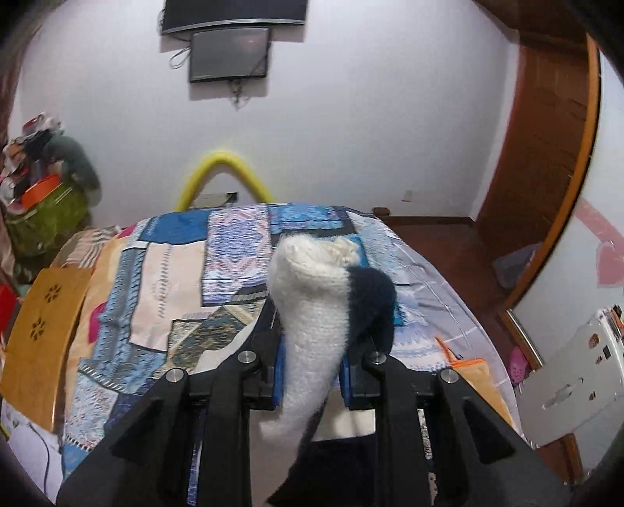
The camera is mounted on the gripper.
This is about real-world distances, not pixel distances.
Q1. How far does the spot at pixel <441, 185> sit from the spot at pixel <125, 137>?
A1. About 2.21 metres, straight-line.

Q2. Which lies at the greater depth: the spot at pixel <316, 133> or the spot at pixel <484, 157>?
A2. The spot at pixel <484, 157> sits farther back.

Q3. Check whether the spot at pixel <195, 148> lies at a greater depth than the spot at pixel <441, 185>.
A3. no

